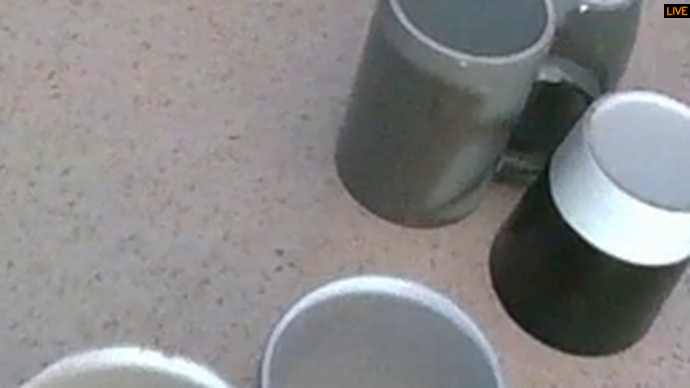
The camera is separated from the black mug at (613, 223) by 42.5 cm.
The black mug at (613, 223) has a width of 7.4 cm.
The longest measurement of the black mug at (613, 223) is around 12.6 cm.
